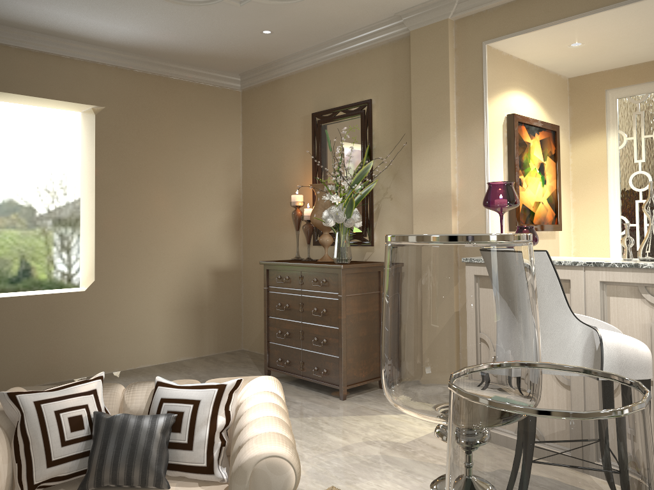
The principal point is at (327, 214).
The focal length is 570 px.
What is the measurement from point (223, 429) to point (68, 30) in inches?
128

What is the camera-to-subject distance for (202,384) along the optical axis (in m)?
1.59

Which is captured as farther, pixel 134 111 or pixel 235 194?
pixel 235 194

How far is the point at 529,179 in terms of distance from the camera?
3431 millimetres

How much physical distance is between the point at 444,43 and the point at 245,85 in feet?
6.84

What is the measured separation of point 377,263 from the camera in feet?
11.7

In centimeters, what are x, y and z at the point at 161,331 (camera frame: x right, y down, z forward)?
(-128, 91, 440)

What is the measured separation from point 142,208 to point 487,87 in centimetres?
266

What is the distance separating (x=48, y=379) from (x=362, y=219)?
238cm

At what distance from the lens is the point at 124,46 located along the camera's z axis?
4110 mm

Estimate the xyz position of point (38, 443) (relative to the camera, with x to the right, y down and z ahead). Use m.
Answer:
(-0.71, 0.57, 1.40)

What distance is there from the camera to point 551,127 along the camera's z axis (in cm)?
363

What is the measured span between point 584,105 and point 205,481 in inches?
137

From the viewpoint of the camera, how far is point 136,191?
430cm

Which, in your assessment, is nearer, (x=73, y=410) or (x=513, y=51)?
(x=73, y=410)

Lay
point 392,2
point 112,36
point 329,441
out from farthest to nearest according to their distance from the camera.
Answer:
point 112,36 > point 392,2 > point 329,441

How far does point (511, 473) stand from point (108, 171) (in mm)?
4031

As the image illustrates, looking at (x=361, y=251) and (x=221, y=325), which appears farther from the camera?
(x=221, y=325)

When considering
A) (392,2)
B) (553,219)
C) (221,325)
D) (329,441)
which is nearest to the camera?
(329,441)

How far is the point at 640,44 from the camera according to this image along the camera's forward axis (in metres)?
3.26

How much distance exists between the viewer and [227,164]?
485cm

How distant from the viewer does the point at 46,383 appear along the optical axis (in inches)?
150

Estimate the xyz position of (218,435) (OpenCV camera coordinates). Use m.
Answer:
(-0.29, 0.59, 1.52)
